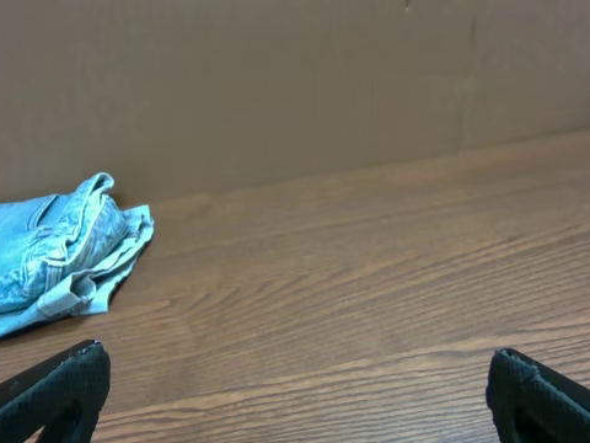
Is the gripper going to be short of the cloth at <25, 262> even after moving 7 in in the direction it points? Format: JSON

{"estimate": true}

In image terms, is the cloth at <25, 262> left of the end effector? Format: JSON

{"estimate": true}

